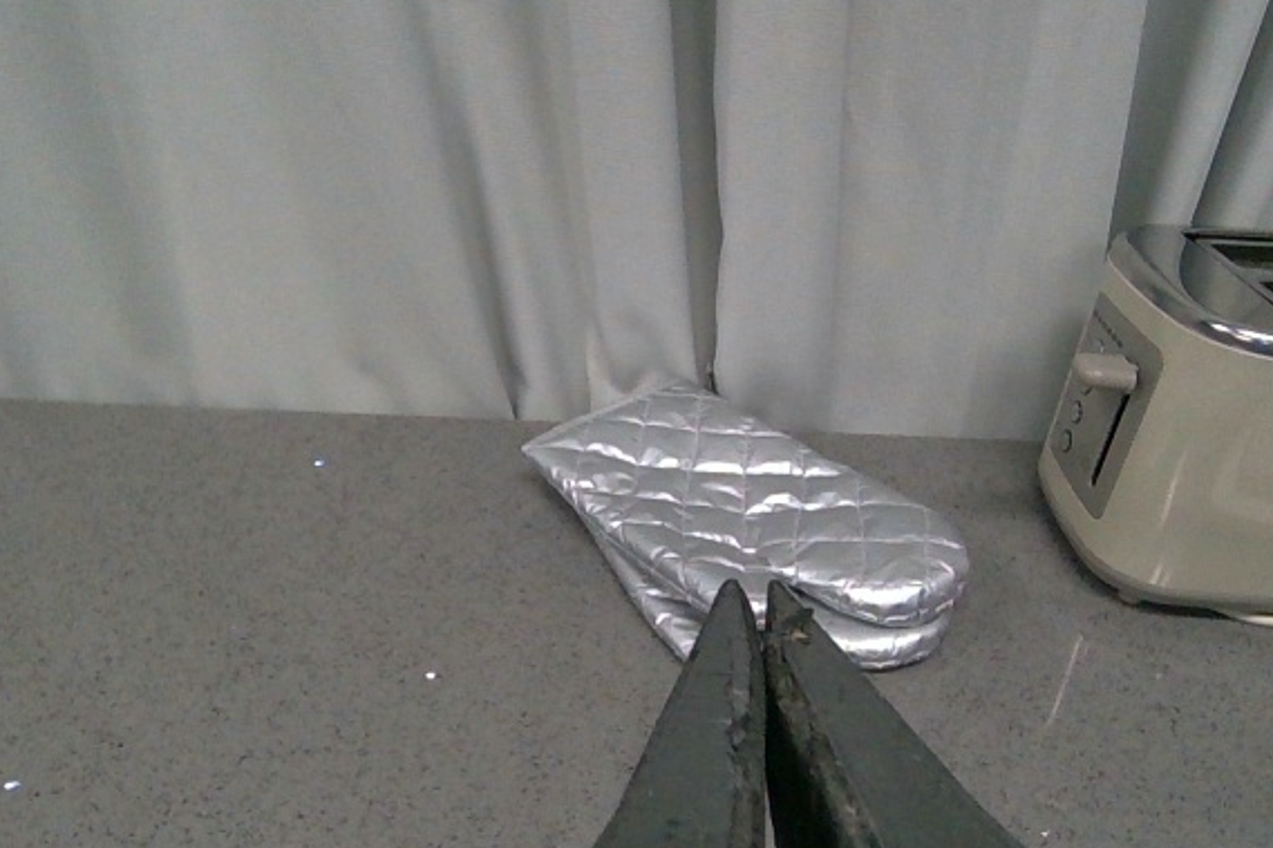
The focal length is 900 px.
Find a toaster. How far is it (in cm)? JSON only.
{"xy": [1204, 464], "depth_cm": 46.5}
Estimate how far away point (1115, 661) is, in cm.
49.2
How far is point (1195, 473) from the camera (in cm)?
46.9
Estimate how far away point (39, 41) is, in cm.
55.5
